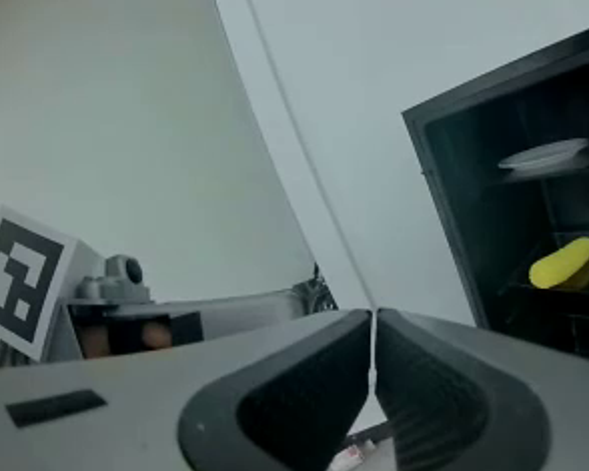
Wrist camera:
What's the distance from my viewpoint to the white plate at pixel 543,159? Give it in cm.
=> ~38.5 cm.
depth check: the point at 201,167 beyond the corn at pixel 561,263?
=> Yes.
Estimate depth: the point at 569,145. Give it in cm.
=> ~35.6 cm.
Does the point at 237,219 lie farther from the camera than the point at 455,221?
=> Yes.
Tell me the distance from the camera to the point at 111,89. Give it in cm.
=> ~102.8 cm.
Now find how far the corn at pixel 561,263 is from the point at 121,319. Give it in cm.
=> ~58.4 cm.
